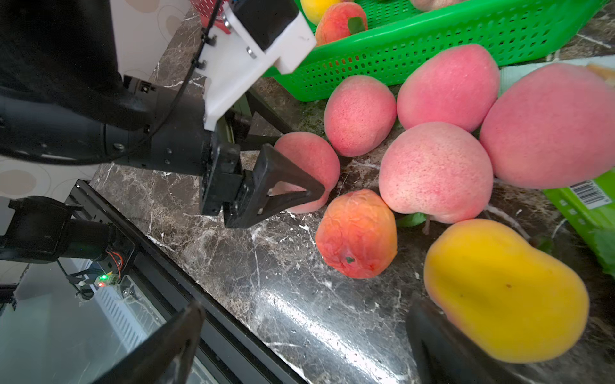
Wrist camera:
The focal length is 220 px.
<question>how far do my fingers have to go to hit the green basket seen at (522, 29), each way
Report lengths in mm. A rough figure will do. Reply in plain English.</question>
<answer>For the jaws to reach the green basket, they need to travel 178 millimetres right, 120 millimetres up and 155 millimetres forward.</answer>
<question>hmm, the peach seen at (357, 231)... left of my hand or right? Reply in plain English.</question>
<answer>To bring the tool in line with the peach seen at (357, 231), nudge it right.</answer>
<question>I need the approach-axis distance from the fingertips to the peach seen at (357, 231). Report lengths in mm. A rough figure will do. Reply in plain English.</question>
<answer>Counting only the direction the gripper points, the peach seen at (357, 231) is ahead of the jaw tips by 74 millimetres.</answer>
